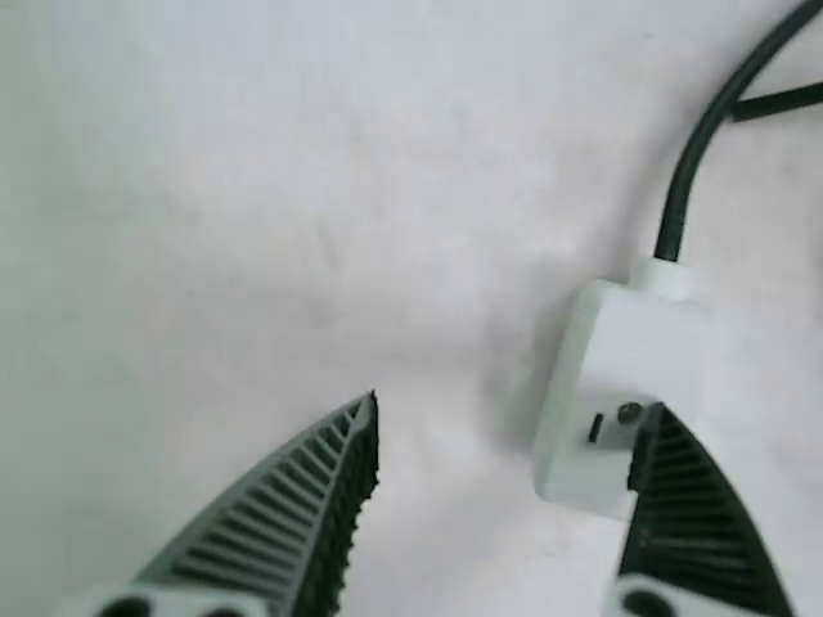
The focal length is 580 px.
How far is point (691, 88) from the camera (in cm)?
10.8
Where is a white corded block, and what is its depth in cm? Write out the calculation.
Position in the image: (635, 341)
Edge pixels: (594, 510), (659, 262)
Size in pixels = √((659 - 594)² + (510 - 262)²) = 256 px
Physical size ≈ 5.3 cm
Distance = focal length · physical size / size in pixels = 580 · 5.3 / 256 = 12.0 cm
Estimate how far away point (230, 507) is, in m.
0.093
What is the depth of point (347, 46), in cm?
11.0
